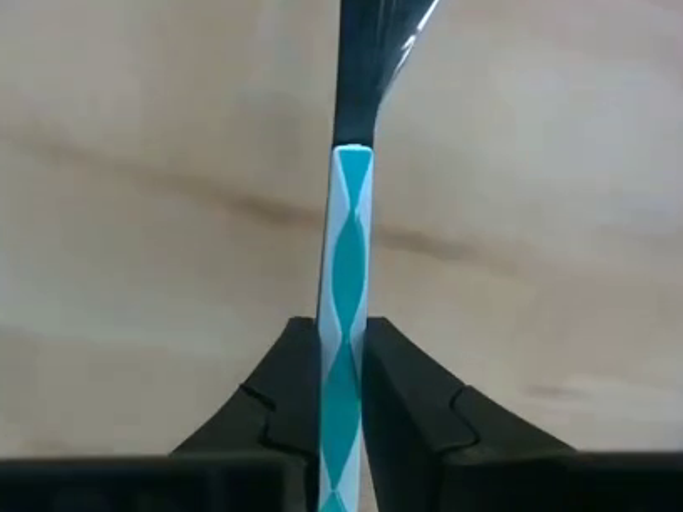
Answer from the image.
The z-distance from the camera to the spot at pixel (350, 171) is 9.2 cm.
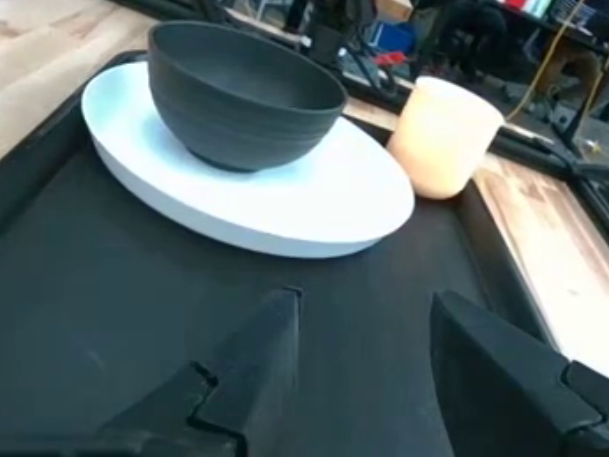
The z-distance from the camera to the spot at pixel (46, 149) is 36.8 cm.
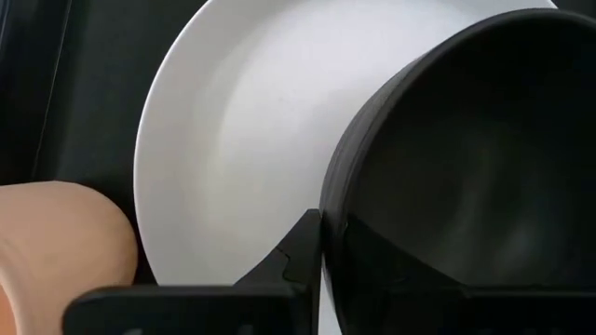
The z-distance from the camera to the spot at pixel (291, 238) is 8.2 cm.
